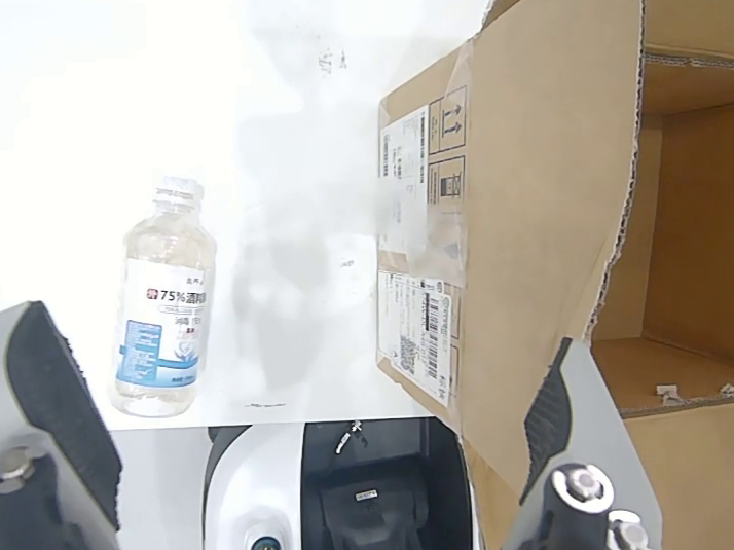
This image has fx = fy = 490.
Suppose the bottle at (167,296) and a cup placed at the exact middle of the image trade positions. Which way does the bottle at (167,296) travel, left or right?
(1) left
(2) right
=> 2
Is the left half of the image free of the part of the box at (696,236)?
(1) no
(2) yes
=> 2
